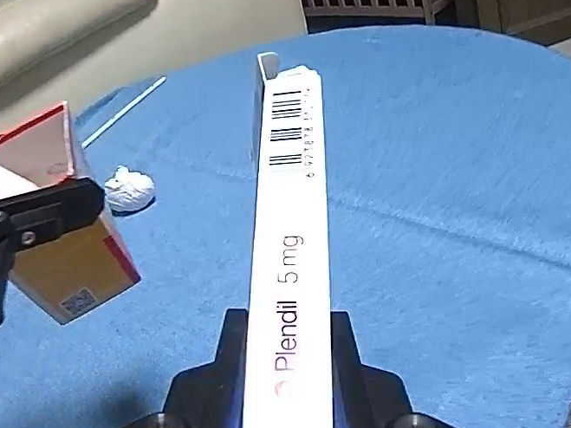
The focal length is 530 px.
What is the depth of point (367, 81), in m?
0.682
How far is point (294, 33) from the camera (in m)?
1.220
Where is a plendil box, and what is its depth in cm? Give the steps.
Pixel: (287, 267)
Opposite edges: (250, 279), (329, 282)
Apparent size = √((329 − 250)² + (282 − 279)²) = 79 px
Real size ≈ 1.6 cm
Depth = focal length × real size / apparent size = 530 × 1.6 / 79 = 10.7 cm
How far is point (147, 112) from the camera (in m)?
0.821
